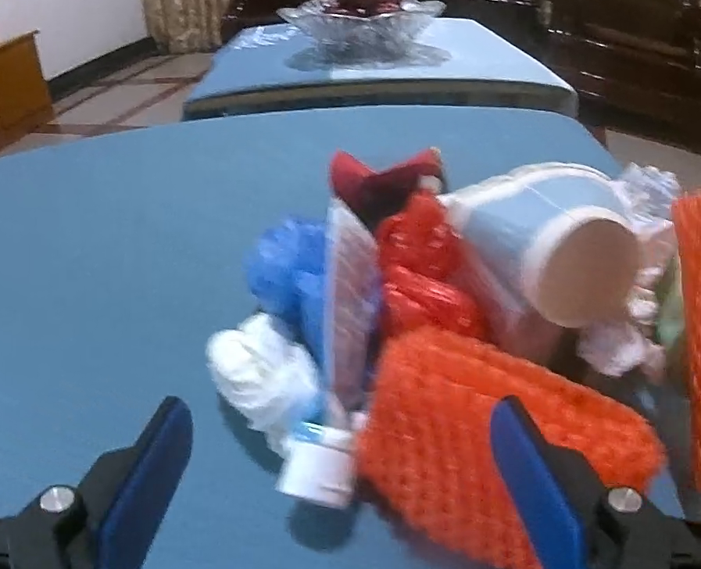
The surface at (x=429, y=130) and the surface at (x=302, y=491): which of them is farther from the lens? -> I think the surface at (x=429, y=130).
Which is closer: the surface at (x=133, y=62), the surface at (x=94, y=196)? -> The surface at (x=94, y=196), it seems.
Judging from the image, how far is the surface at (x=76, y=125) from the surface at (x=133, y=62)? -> The distance is about 57.5 in.
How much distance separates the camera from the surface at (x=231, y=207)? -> It's about 15.0 in away.
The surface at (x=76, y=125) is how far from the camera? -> The surface at (x=76, y=125) sits about 89.0 in away.
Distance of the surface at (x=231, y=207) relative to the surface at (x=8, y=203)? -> approx 11.4 in
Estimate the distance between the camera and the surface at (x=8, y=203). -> I'd estimate 17.1 in.
